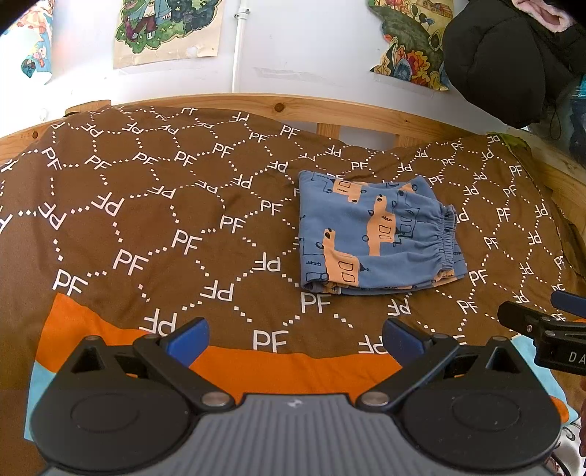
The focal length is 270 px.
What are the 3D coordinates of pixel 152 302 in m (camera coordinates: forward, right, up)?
(0.228, -0.134, -0.045)

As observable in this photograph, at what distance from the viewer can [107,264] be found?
21.4cm

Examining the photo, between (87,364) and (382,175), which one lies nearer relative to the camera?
(87,364)

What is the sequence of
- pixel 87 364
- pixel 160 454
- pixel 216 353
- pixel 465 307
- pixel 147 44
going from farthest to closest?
pixel 147 44
pixel 465 307
pixel 216 353
pixel 87 364
pixel 160 454

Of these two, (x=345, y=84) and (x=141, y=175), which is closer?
(x=141, y=175)

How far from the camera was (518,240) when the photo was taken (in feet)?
1.13

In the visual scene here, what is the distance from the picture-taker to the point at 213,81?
0.49m

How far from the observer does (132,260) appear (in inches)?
9.36

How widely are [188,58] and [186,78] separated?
1.97 inches

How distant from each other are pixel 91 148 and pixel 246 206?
236 mm

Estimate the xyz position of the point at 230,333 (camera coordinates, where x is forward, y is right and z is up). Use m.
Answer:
(0.232, -0.058, -0.071)

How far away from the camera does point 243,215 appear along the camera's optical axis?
0.36m

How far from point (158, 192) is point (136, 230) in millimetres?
62

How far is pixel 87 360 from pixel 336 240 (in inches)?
10.82

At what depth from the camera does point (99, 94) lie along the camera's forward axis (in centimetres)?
43.3

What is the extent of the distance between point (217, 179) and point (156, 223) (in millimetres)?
146

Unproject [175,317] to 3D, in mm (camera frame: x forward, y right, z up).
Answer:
(227, -109, -57)

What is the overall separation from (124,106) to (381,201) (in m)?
0.49

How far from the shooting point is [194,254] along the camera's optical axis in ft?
0.95

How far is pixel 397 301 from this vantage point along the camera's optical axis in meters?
0.30

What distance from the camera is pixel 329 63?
1.645 ft

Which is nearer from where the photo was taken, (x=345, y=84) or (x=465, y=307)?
(x=465, y=307)

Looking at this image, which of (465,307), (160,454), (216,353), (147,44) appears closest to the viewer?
(160,454)
